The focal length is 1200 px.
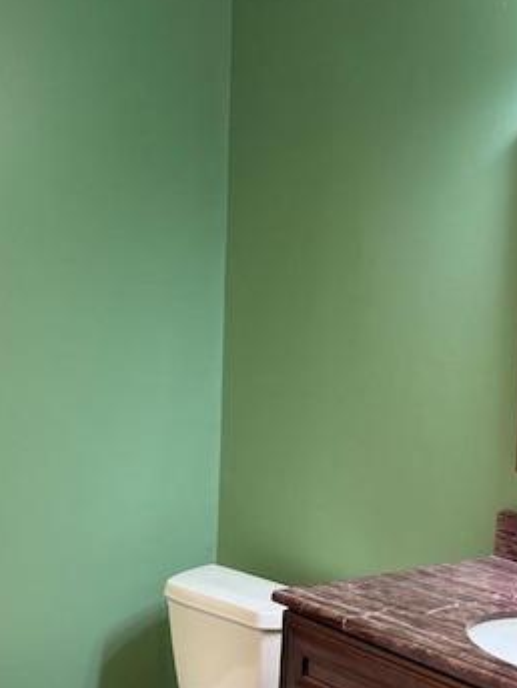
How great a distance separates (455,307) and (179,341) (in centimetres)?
81

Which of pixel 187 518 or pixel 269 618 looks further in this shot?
pixel 187 518

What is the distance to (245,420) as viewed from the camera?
2.99 m

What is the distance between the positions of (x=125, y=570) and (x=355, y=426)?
28.5 inches

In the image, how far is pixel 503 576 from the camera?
85.1 inches

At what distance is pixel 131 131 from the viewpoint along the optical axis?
2890 millimetres

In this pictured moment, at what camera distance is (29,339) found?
9.05ft

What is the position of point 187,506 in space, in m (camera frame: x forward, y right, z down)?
(3.04, -0.18, 0.42)

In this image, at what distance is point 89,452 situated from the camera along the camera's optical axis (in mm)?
2866

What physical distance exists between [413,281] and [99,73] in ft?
2.90

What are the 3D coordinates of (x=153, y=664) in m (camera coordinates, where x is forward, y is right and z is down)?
(3.01, -0.27, 0.82)

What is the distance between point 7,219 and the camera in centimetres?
272

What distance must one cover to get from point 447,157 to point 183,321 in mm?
835

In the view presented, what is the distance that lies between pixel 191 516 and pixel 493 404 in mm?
989

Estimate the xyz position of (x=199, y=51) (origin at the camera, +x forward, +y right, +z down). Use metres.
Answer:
(2.98, -0.14, -0.68)

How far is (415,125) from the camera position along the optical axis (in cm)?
253

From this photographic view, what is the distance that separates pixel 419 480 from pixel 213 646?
0.59m

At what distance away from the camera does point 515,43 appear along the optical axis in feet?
7.63

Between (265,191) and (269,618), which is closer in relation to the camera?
(269,618)

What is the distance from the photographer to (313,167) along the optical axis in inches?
109

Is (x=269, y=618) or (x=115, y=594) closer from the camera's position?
(x=269, y=618)
